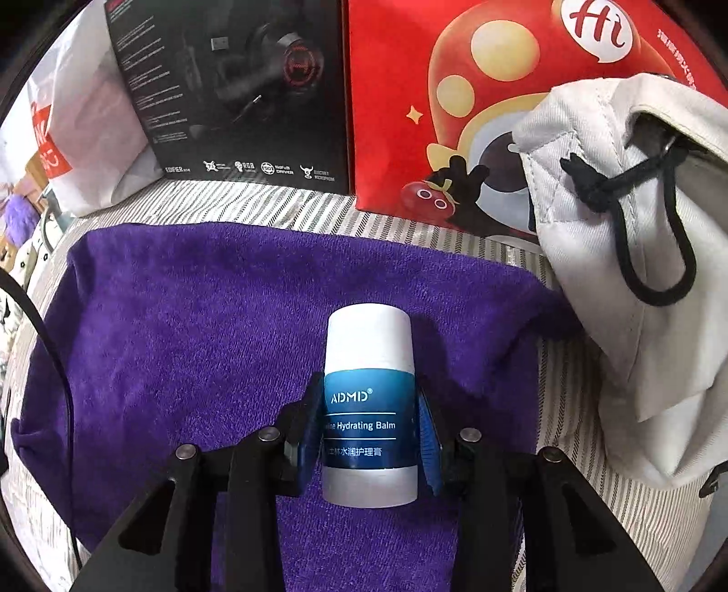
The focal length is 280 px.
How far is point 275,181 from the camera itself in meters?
0.194

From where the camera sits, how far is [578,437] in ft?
0.374

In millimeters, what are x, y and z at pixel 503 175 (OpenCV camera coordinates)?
(65, -66, 114)

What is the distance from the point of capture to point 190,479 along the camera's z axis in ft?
0.171

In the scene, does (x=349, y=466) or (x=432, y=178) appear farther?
(x=432, y=178)

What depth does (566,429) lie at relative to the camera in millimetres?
117

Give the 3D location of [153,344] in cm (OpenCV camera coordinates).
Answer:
(-13.2, 2.1, 13.3)

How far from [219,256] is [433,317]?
0.115 m

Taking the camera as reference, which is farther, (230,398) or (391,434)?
(230,398)

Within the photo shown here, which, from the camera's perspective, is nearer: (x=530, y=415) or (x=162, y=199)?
(x=530, y=415)

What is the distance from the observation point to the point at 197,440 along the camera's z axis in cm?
11.1

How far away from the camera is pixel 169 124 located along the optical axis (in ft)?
0.494

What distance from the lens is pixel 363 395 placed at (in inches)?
3.57

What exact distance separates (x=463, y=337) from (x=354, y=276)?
2.23 inches

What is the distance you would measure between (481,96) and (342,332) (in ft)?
0.375

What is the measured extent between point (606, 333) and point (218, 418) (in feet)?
0.536

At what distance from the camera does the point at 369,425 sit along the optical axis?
0.086 m
